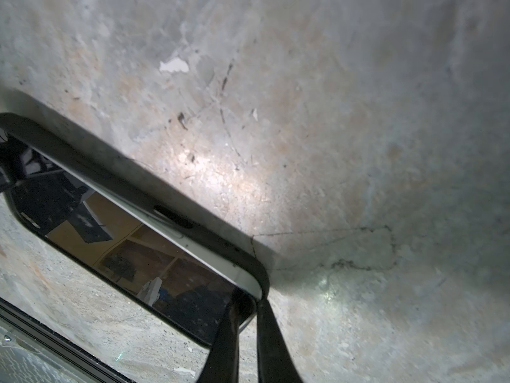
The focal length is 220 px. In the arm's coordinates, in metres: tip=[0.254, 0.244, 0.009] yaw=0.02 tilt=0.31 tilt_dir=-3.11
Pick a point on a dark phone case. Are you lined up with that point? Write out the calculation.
Dark phone case: pixel (108, 179)
Going straight down, the gripper lands at: (246, 303)
Error right in the picture ≈ -0.067 m
Error up in the picture ≈ 0.047 m
Picture right, in the arm's axes = (cos(yaw), sin(yaw)) = (cos(0.02), sin(0.02)) = (1.000, 0.020)
Picture up, in the arm's axes = (-sin(yaw), cos(yaw)) = (-0.020, 1.000)
Move = error right × picture right + error up × picture up = -0.067 × (1.000, 0.020) + 0.047 × (-0.020, 1.000) = (-0.068, 0.046) m
Goal = tip + move = (0.254, 0.244) + (-0.068, 0.046) = (0.186, 0.290) m
Distance to move = √((-0.068)² + 0.046²) = 0.082 m
Lined up (within 0.02 m)? 0.082 ≥ 0.02, so no
